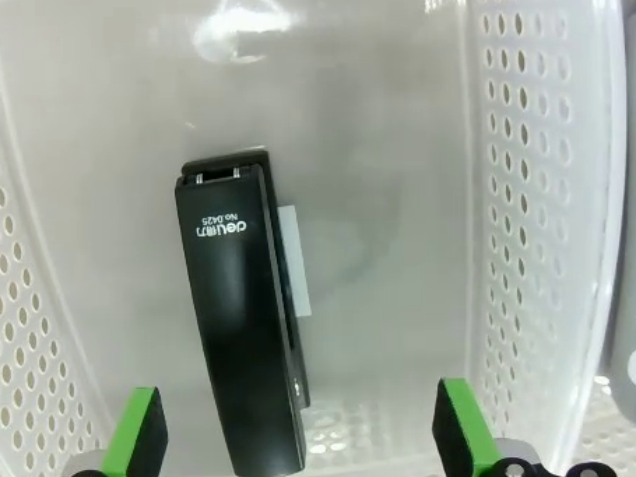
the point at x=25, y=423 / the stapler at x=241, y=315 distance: 10.4 centimeters
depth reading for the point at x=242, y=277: 16.0 centimeters
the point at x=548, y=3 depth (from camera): 12.3 centimeters
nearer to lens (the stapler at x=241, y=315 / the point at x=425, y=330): the stapler at x=241, y=315
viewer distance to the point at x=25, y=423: 17.0 centimeters
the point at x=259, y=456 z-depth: 17.7 centimeters
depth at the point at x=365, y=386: 23.1 centimeters
